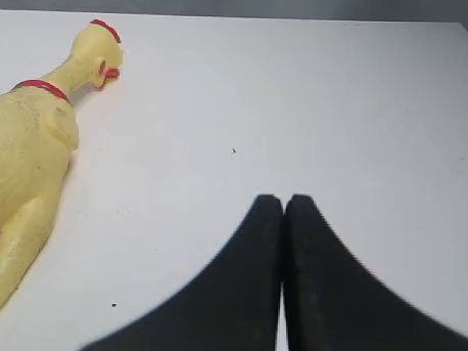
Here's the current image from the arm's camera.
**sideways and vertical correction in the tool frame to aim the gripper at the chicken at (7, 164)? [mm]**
It's 167 mm to the left and 64 mm down.

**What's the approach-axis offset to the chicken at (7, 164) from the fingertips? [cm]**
Approx. 18.7 cm.

